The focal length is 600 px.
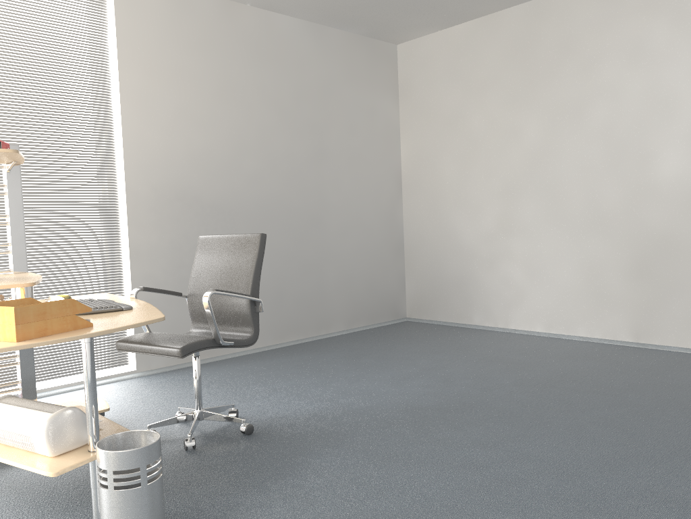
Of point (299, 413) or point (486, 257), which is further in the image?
point (486, 257)

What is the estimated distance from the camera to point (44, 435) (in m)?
2.12

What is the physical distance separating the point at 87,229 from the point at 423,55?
3.78 metres

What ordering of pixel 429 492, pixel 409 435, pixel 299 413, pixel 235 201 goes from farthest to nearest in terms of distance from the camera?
pixel 235 201 → pixel 299 413 → pixel 409 435 → pixel 429 492

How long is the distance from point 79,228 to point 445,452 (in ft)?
9.89

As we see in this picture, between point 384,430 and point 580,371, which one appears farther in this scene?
point 580,371

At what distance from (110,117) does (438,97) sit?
10.6 feet

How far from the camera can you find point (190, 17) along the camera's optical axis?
477 cm

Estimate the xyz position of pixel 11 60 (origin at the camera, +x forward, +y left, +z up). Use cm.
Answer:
(396, 221, 132)

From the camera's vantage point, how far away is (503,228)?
5.66 m

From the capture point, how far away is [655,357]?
4452mm

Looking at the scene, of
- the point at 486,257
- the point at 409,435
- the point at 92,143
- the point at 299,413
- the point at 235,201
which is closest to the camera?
the point at 409,435

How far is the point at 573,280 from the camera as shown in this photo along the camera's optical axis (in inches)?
204

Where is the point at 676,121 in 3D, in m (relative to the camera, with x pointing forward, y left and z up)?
(4.52, -2.50, 1.04)

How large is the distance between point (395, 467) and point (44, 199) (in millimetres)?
3025

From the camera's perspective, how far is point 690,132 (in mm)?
4460

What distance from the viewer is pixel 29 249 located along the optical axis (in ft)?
13.3

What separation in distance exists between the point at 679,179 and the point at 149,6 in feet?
13.9

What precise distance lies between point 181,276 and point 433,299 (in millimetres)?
2758

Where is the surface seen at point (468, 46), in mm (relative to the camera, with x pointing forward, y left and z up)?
(5808, -1195, 2060)

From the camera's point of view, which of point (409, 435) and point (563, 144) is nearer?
point (409, 435)

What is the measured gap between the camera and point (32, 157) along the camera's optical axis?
4048mm

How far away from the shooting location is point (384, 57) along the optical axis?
249 inches
